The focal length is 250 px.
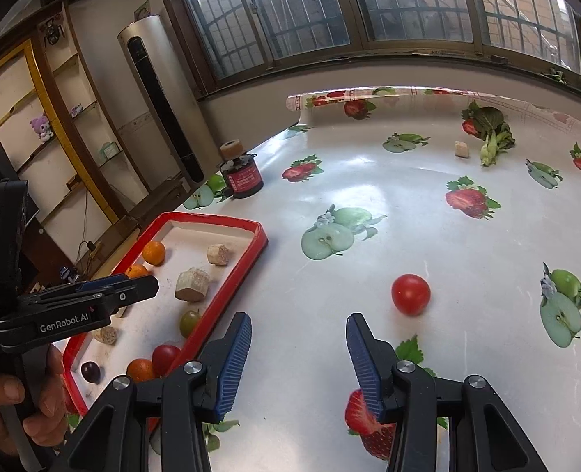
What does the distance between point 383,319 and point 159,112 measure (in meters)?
1.99

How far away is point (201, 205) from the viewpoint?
42.1cm

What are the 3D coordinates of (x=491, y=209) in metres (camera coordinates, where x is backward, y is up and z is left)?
(-0.232, 0.036, -0.239)

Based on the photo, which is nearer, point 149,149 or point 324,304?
point 324,304

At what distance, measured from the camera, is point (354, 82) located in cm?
113.9

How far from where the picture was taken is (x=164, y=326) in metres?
0.25

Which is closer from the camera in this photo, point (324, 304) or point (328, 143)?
point (324, 304)

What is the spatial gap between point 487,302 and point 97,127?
231.2 centimetres

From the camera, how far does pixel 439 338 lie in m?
0.16

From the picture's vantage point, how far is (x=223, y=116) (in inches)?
72.96

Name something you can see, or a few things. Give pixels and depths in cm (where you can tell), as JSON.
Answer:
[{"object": "bare fruit-print tablecloth", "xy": [393, 201], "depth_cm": 29.3}, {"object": "lone red tomato", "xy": [410, 294], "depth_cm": 17.3}, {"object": "small dark fruit", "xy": [90, 370]}, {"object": "leafy green vegetable", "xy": [492, 136], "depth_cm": 30.2}]

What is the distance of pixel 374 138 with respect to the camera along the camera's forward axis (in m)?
0.45

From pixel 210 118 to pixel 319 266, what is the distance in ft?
6.94

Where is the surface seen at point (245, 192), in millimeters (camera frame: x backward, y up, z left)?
(-402, 71, 73)

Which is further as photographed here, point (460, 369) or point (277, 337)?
point (277, 337)

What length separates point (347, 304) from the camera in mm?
211

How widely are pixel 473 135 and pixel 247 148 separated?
1.83 metres

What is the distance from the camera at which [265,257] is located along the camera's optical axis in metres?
0.29
